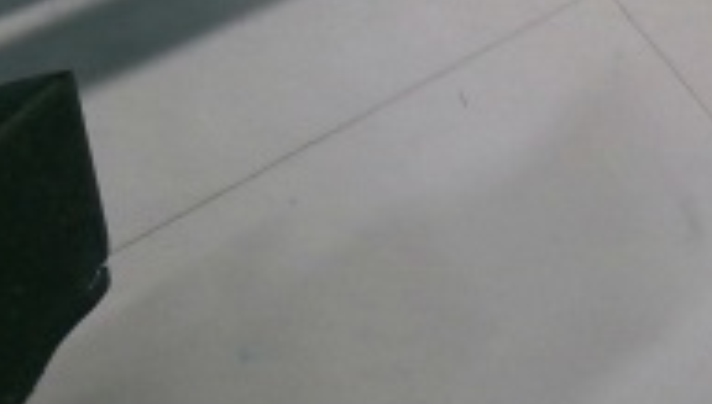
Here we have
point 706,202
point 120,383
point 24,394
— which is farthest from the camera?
point 706,202

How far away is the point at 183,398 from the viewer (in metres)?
0.118

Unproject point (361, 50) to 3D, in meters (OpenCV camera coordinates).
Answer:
(0.001, -0.027, 0.143)

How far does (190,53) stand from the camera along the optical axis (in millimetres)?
139

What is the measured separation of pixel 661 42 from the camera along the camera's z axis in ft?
0.498

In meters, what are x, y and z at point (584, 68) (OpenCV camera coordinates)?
(0.043, -0.025, 0.148)

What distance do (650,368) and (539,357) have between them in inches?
0.75

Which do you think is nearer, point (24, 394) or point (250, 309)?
point (24, 394)

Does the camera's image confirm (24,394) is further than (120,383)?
No

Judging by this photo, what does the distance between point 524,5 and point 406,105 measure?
3.4 centimetres

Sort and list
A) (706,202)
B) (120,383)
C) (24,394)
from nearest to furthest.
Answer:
1. (24,394)
2. (120,383)
3. (706,202)

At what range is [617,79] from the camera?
0.148 m

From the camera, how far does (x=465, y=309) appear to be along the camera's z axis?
128mm

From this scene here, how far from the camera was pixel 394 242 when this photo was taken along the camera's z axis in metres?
0.130

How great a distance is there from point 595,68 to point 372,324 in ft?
0.215

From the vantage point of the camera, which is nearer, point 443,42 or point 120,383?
point 120,383

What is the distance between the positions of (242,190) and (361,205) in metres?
0.019

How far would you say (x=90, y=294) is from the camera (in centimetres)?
8.6

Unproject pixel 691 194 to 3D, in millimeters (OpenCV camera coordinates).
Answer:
(61, -1, 140)

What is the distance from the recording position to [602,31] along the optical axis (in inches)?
5.96

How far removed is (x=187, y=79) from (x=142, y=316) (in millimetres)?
40

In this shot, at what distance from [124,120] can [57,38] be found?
0.019 meters

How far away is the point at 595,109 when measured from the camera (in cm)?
14.4
